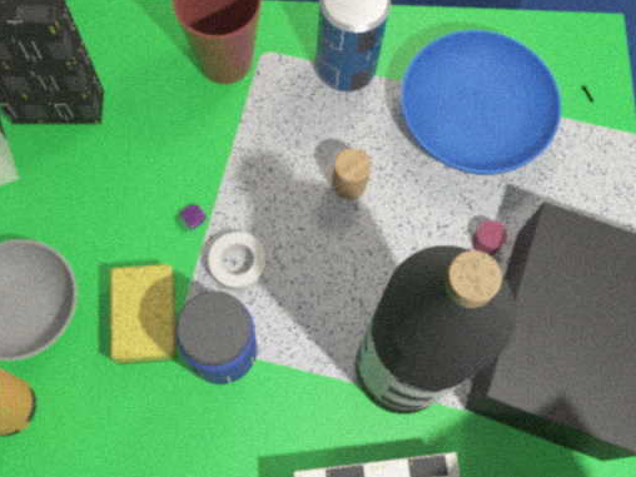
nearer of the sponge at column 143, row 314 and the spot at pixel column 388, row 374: The spot at pixel column 388, row 374
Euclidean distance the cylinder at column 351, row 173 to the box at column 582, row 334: 25.1 cm
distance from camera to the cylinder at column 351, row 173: 76.6 cm
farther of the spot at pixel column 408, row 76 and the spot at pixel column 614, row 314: The spot at pixel column 408, row 76
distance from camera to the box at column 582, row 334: 68.6 cm
